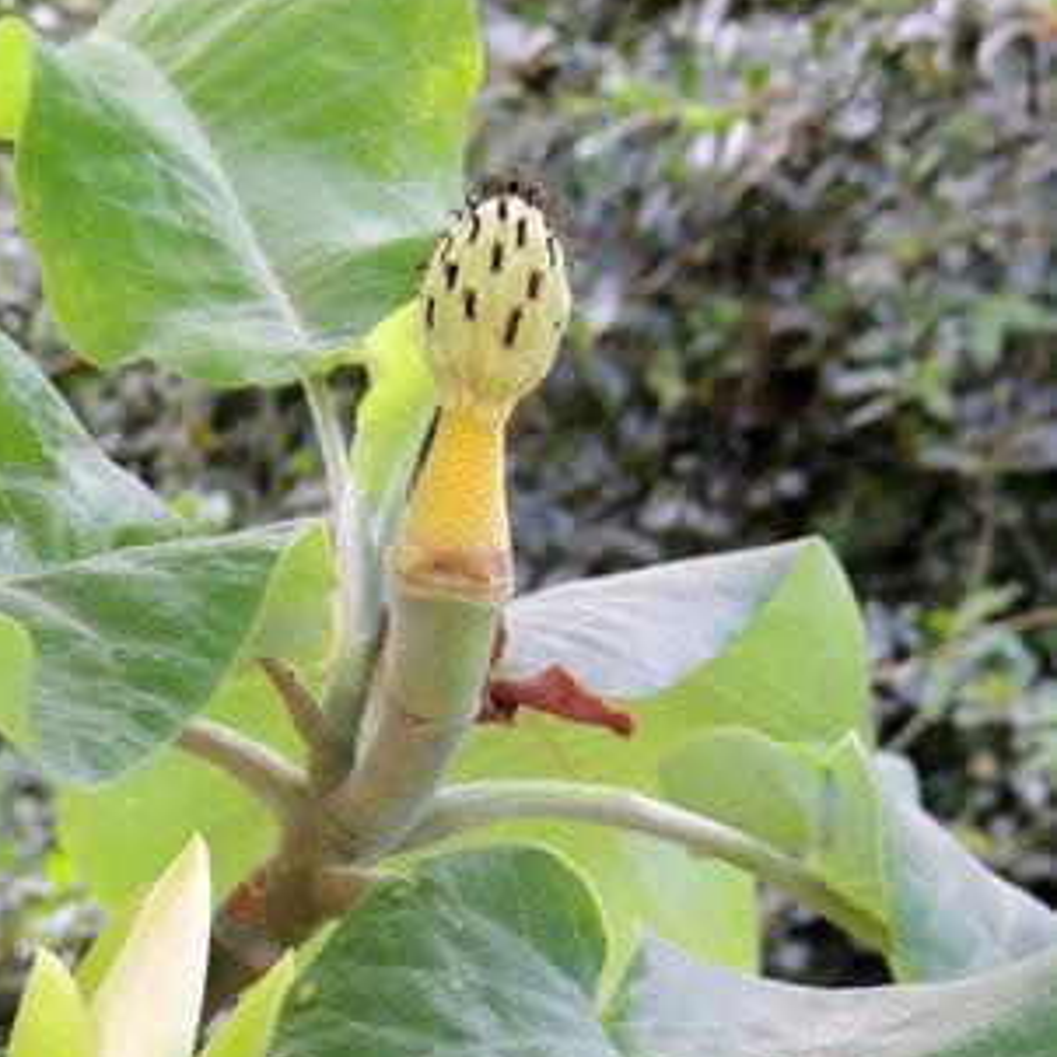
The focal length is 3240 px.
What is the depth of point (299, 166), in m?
0.62
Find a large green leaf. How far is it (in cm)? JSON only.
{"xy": [229, 152], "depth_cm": 61.6}
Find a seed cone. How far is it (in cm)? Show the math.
Position in the image: (481, 379)
Endpoints: (446, 586), (516, 180)
Size in the image = sqrt((516 - 446)^2 + (586 - 180)^2) = 412 px
Actual size ≈ 5.6 cm
Depth = focal length * actual size / size in the image = 3240 * 5.6 / 412 = 44.0 cm
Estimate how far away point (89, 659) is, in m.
0.42
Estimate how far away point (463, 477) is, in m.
0.45
